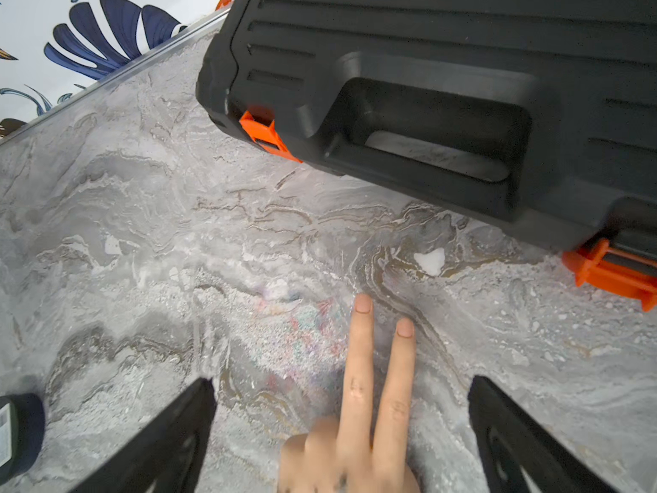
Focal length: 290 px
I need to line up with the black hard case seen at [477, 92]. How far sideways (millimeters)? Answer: 68 right
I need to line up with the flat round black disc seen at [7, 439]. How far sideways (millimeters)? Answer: 340 left
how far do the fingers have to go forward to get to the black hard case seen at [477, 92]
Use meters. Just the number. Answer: 0.100
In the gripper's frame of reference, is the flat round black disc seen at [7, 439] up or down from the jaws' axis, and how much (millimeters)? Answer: 216 down
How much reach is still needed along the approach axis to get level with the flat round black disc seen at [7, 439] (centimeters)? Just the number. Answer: 10.4
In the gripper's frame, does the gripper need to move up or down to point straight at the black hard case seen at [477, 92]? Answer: up
